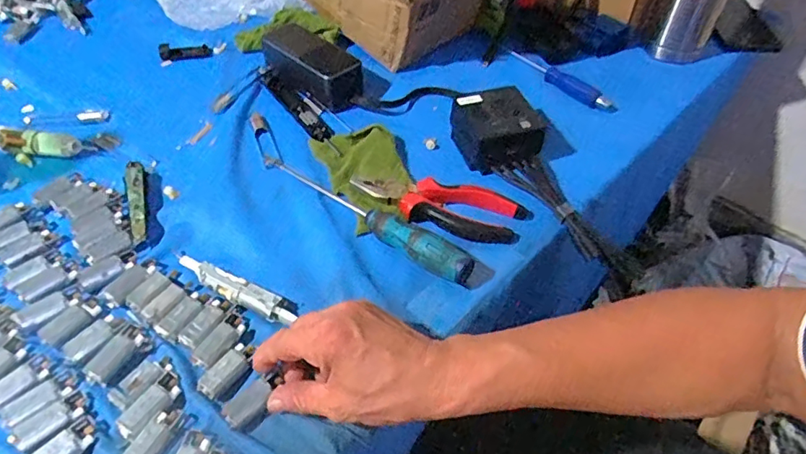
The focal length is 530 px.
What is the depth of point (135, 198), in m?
0.486
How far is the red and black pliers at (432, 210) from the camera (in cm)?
49.6
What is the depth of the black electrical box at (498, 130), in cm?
54.9
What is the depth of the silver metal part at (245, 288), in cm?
43.4
